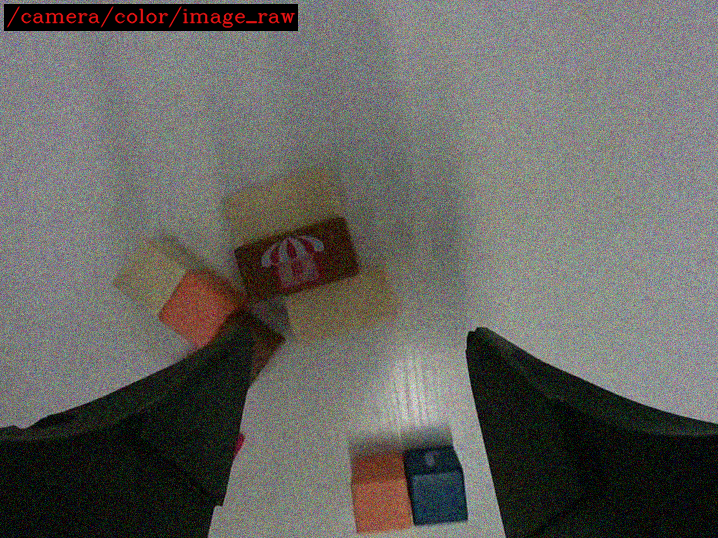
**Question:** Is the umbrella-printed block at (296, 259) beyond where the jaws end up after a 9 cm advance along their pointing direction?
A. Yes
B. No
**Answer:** B. No

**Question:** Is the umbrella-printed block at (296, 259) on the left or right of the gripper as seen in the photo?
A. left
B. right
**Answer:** A. left

